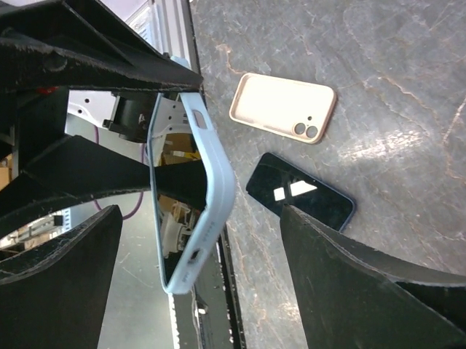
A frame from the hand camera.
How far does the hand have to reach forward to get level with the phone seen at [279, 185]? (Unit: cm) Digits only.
18.2
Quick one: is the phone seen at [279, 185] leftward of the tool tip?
no
